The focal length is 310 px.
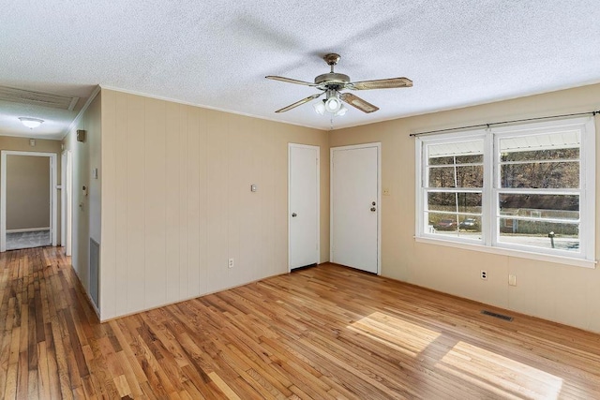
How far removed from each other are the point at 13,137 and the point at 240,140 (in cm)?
523

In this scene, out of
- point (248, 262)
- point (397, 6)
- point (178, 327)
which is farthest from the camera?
point (248, 262)

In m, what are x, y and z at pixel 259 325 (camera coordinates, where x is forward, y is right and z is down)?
(3.07, -0.41, 1.26)

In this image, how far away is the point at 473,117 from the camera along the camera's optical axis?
3.74 m

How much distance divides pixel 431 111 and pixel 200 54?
2998 mm

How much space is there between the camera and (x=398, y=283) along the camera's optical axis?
4.41 meters

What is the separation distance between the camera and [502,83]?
2.98 metres

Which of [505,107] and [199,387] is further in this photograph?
[505,107]

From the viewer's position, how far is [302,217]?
16.8 ft

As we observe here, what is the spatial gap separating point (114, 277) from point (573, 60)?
4611 mm

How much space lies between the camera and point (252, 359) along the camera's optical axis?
8.17 ft

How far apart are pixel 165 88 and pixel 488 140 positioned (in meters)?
3.69

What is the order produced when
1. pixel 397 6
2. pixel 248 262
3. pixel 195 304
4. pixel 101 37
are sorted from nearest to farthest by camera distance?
1. pixel 397 6
2. pixel 101 37
3. pixel 195 304
4. pixel 248 262

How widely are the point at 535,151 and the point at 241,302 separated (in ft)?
12.3

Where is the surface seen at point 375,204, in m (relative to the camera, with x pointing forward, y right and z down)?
(4.80, 1.18, 0.07)

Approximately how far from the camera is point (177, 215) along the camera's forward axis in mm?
3680

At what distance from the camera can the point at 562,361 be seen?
2467 mm

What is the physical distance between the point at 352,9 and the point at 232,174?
2826 millimetres

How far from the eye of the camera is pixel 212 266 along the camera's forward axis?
4.01 m

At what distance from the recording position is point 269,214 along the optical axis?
15.3 ft

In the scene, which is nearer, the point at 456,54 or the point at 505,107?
the point at 456,54

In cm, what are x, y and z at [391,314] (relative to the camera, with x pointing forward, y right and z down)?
(337, 100, 125)

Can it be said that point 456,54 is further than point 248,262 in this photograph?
No
